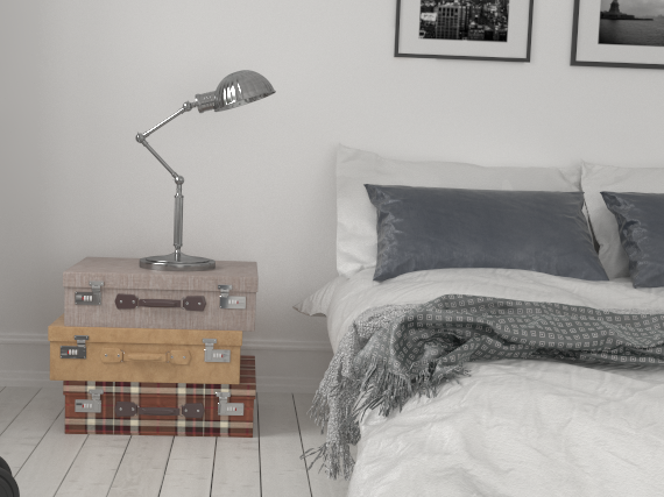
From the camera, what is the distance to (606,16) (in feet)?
13.7

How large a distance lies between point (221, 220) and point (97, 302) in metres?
0.85

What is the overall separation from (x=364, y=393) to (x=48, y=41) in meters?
2.29

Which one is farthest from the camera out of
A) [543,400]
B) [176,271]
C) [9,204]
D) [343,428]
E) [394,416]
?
[9,204]

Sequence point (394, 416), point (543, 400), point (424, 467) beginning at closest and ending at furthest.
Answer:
1. point (424, 467)
2. point (543, 400)
3. point (394, 416)

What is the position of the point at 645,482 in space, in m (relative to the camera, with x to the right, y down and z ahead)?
(0.57, 0.43, 1.90)

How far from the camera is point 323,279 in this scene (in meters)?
4.19

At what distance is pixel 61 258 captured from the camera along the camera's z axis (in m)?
4.09

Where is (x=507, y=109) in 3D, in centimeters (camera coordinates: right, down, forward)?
(70, -56, 419)

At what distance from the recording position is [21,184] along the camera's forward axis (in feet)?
13.3

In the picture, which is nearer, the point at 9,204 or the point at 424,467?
the point at 424,467

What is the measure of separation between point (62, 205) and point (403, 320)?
2.18m

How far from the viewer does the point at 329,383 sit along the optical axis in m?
2.92

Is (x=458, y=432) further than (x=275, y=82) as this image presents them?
No

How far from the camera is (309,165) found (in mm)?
4142

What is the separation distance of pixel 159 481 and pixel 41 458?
43 cm

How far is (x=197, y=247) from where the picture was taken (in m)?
4.14

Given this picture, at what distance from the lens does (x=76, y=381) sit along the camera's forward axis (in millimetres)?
3432

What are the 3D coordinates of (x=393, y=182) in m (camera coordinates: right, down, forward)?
(0.23, -0.25, 3.87)

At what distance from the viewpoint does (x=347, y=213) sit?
12.6 ft

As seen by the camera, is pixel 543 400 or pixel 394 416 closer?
pixel 543 400

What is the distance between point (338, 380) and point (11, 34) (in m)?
2.19

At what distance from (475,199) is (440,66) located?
2.36 feet
